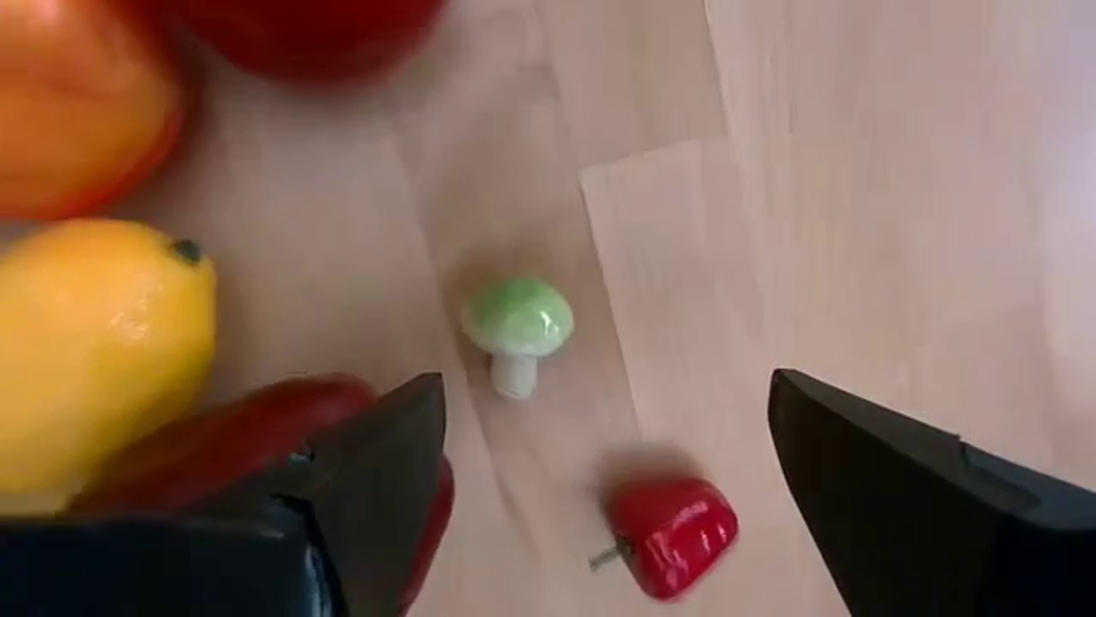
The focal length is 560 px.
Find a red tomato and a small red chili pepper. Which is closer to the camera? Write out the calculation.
Red tomato: at (317, 40), depth ≈ 10.9 cm
Small red chili pepper: at (672, 515), depth ≈ 16.6 cm
Depths: 10.9 < 16.6
Closer: red tomato
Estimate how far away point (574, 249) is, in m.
0.172
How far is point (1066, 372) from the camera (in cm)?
19.7
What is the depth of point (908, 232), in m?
0.183
